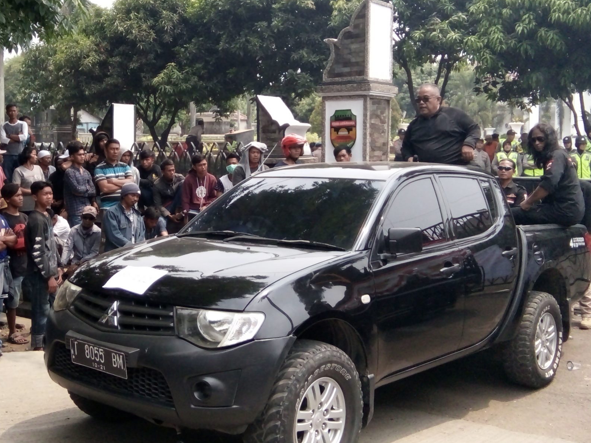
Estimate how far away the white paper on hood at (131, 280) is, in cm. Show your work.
Endpoints: (103, 286), (167, 272)
Real size ≈ 37.4 cm
Size in the image = √((167 - 103)² + (286 - 272)²) = 66 px
Focal length ≈ 770 px
Depth = focal length × real size / size in the image = 770 × 37.4 / 66 = 436.3 cm
